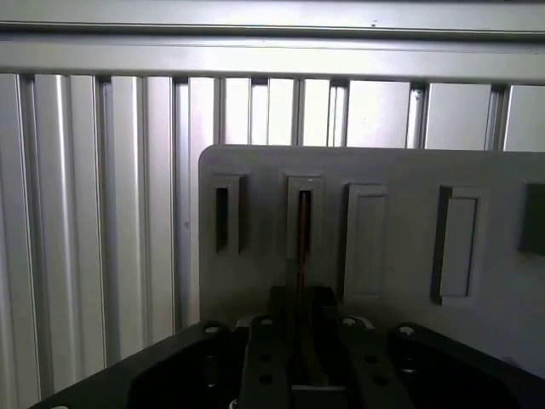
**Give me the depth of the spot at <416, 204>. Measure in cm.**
approximately 16.2 centimeters

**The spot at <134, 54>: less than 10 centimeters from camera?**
no

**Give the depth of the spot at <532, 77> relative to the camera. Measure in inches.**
approximately 6.3 inches

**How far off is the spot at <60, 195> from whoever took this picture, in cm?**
approximately 17.7 centimeters

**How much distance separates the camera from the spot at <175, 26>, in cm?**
approximately 16.4 centimeters

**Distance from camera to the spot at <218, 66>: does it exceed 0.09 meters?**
yes

